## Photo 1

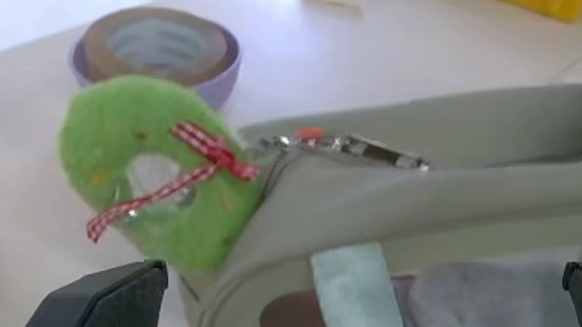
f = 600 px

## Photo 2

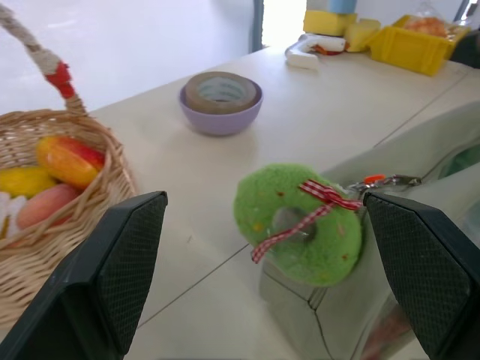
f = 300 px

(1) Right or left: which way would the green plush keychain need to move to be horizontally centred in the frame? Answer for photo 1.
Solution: Right.
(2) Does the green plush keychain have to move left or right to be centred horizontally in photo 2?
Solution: Left.
